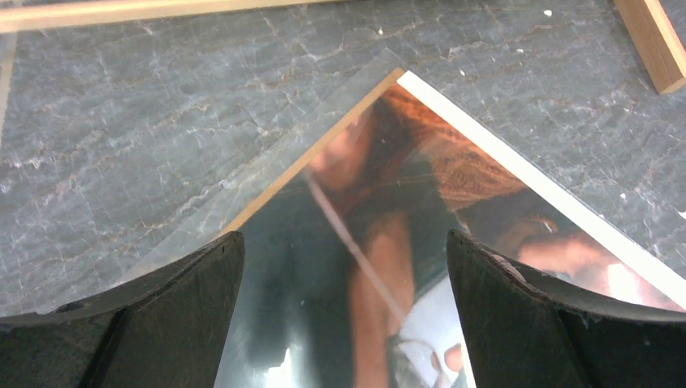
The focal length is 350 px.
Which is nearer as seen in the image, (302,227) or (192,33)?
(302,227)

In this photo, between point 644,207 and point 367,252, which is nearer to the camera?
point 367,252

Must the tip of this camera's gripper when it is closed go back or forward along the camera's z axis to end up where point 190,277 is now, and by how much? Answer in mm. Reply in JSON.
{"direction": "back", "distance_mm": 52}

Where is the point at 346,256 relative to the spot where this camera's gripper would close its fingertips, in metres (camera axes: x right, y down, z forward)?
(0.001, 0.023, 0.088)

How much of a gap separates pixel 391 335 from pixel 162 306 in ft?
0.555

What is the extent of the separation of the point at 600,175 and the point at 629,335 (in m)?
0.265

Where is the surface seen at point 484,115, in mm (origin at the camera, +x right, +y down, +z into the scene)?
(109, -64, 281)

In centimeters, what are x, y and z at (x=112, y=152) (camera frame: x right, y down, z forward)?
(-17.7, -3.2, 26.0)

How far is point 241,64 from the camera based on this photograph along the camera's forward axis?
289mm

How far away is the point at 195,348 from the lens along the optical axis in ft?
0.331

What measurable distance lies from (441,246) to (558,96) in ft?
0.554

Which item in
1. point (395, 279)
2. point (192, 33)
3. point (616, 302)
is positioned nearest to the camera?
point (616, 302)

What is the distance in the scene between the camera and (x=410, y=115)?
27.4 centimetres

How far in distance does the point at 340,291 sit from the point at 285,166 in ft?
0.322

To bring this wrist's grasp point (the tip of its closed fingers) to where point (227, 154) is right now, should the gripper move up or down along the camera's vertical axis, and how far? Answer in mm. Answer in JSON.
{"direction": "up", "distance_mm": 49}

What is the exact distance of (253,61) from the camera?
0.290m

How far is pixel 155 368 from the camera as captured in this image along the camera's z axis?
8.0 centimetres

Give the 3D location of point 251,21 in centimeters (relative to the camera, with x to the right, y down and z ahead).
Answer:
(-8.5, -15.2, 30.4)

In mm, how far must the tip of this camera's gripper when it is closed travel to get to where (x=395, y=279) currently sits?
98

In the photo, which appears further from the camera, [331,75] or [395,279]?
[331,75]

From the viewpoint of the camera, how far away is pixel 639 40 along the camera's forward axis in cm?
30.3

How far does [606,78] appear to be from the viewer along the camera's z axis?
0.296m

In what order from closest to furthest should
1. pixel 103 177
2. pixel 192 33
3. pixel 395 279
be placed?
pixel 395 279, pixel 103 177, pixel 192 33

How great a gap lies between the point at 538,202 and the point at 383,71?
0.157m

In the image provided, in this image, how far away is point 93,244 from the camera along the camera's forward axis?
238 millimetres

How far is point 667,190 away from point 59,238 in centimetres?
44.5

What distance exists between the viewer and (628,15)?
0.312 m
